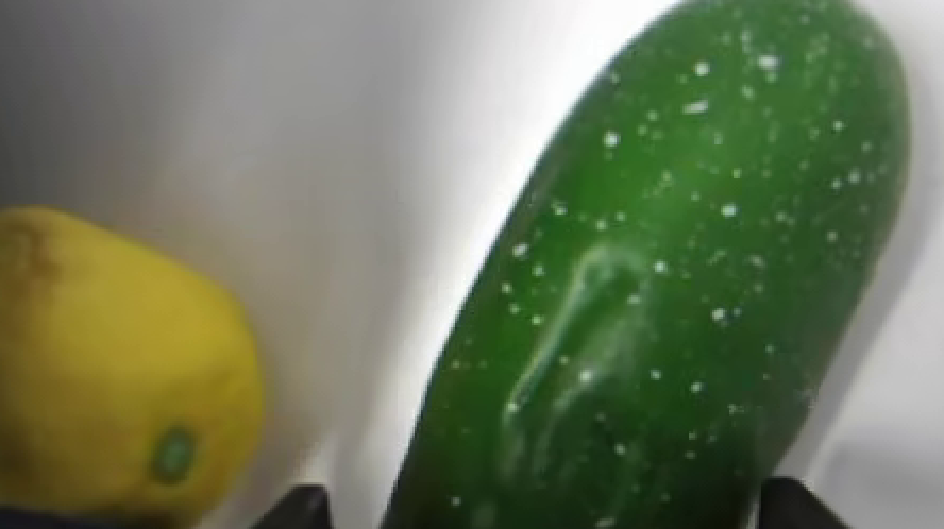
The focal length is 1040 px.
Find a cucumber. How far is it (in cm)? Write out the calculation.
Pixel: (649, 419)
Endpoints: (432, 372), (744, 527)
Apparent span = sqrt((744 - 432)**2 + (527 - 372)**2) = 348 px
Real span ~ 4.1 cm
Distance = focal length * real span / apparent span = 1040 * 4.1 / 348 = 12.3 cm
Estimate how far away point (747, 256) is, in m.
0.111
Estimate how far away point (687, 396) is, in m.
0.112
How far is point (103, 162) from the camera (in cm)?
18.1
